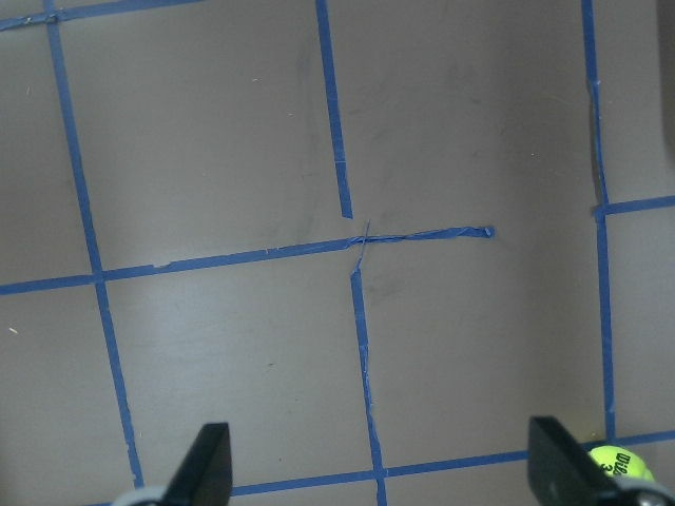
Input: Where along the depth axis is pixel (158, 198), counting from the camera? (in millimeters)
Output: 457
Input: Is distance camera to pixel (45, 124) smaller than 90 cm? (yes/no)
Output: Yes
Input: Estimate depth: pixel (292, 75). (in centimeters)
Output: 44.2
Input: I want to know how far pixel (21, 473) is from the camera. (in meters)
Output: 0.495
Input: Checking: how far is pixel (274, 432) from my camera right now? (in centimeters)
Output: 48.9
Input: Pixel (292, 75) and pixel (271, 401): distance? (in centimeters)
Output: 31.1
